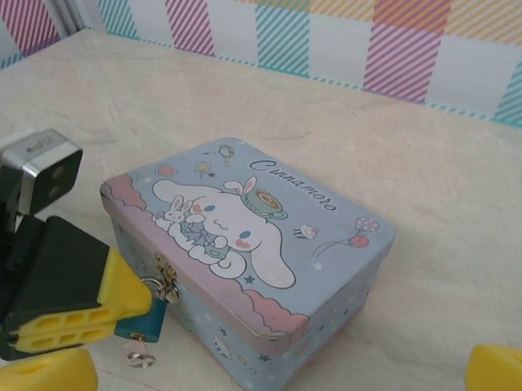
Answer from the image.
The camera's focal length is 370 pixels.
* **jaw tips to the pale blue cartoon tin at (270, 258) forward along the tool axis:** 0.121 m
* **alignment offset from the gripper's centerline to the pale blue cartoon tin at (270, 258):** left 0.004 m / down 0.041 m
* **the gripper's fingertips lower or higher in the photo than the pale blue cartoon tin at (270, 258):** lower
